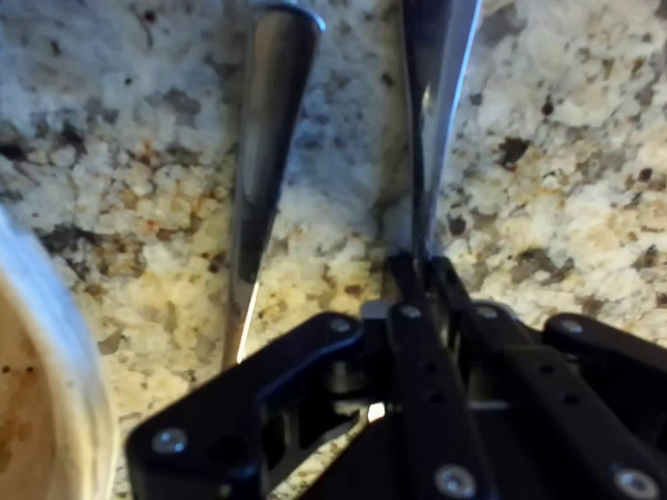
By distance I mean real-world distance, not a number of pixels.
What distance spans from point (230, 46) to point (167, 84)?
0.020 metres

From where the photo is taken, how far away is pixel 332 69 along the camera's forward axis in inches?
5.62

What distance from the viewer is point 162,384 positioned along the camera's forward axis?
18.1 centimetres

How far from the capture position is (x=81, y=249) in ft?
0.517

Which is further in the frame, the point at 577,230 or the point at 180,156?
the point at 577,230

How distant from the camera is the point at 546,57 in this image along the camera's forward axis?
0.147 metres

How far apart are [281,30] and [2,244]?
0.086m

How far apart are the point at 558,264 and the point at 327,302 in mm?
81

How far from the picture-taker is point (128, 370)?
17.7 centimetres

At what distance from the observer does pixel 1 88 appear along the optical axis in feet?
0.448

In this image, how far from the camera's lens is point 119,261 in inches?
6.31

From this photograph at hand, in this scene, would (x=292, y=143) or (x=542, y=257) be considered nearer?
(x=292, y=143)

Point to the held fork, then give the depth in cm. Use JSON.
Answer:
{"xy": [433, 119], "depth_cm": 14.8}

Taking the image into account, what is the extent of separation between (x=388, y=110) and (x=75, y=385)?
0.351ft

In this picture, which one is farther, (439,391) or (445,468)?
(439,391)

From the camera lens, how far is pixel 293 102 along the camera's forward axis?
143 mm

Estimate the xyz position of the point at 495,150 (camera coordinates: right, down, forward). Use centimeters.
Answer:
(5.0, -3.1, 15.7)

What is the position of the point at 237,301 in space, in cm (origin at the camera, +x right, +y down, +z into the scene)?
(-3.2, 1.7, 16.8)
